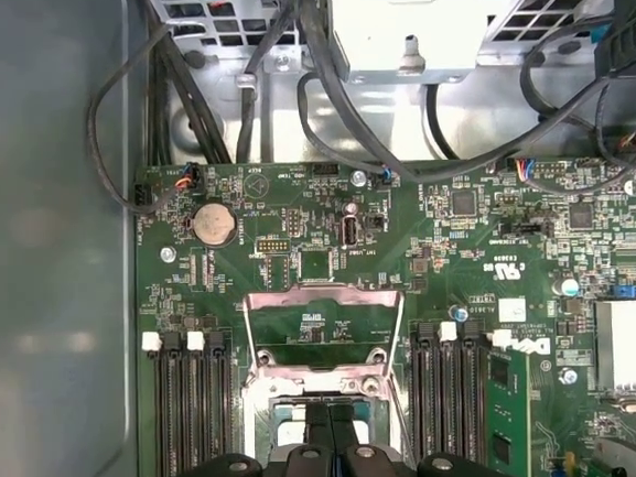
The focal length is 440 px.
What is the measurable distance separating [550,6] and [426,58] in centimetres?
10.6

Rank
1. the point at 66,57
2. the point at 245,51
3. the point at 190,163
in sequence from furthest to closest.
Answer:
the point at 245,51, the point at 190,163, the point at 66,57

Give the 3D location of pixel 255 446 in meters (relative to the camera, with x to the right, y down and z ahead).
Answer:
(-0.030, 0.101, 0.206)

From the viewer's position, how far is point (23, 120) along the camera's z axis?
0.133 metres

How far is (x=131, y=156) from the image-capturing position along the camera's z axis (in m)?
0.214

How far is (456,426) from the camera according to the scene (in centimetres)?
20.8

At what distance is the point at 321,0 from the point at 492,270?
0.144 meters

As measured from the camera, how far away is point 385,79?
146 millimetres

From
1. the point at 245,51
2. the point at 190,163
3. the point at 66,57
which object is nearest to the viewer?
the point at 66,57

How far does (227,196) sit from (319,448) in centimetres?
13.5

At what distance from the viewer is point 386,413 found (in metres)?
0.209

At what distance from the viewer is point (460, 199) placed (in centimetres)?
21.8

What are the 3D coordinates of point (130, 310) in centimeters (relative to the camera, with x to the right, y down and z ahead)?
(-9.1, 3.5, 20.8)

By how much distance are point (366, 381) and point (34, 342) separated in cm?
13.7

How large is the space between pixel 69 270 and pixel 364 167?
0.135 metres

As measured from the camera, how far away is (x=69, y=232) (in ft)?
0.520

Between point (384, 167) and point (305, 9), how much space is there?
82 millimetres

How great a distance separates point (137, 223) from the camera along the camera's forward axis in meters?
0.214

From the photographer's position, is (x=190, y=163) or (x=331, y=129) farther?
(x=331, y=129)

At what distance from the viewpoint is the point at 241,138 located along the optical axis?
8.97 inches

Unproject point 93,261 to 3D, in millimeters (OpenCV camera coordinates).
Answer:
(-93, 10, 176)

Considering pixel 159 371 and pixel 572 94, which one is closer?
pixel 159 371

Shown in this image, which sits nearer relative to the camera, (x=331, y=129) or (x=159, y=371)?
(x=159, y=371)
